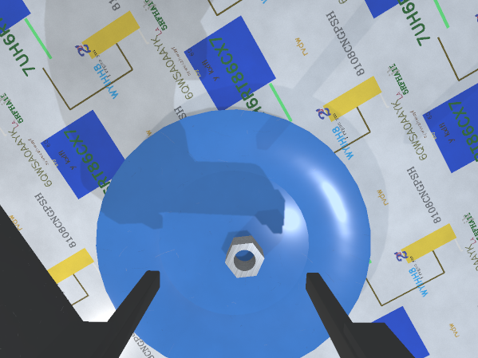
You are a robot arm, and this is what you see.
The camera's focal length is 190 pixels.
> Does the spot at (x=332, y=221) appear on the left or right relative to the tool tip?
right
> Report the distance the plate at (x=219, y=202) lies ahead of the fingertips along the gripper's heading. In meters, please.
about 0.060 m
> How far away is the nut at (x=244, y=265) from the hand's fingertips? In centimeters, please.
about 5.4 cm
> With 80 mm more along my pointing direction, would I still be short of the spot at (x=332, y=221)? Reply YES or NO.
NO
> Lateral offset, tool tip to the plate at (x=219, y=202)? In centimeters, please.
1.5 cm to the left
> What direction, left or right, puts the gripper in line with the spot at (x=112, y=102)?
left
